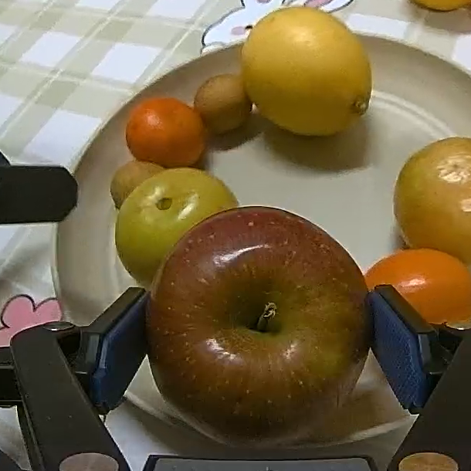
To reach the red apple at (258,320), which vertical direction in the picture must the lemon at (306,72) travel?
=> Down.
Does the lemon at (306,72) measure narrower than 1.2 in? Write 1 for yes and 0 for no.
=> 0
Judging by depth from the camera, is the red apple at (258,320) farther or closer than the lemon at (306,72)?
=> Closer.
